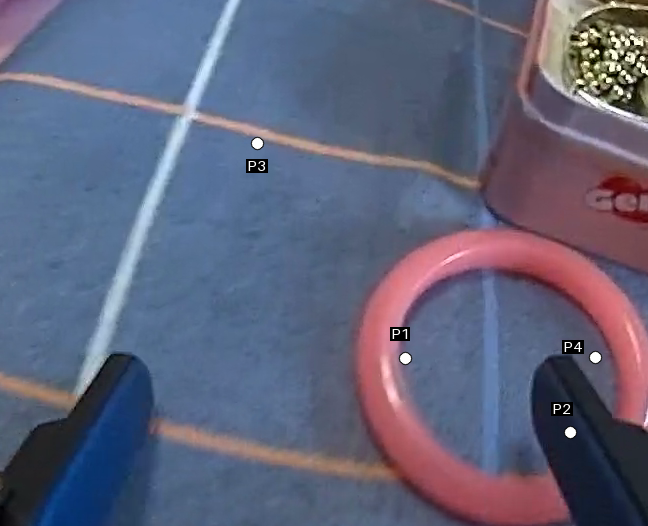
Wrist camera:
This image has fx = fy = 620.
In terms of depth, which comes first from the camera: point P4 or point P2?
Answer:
point P2
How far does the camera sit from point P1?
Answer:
14.2 cm
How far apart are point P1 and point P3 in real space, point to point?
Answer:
7.1 cm
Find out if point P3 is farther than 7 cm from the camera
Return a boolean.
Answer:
true
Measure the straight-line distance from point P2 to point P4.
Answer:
6.1 cm
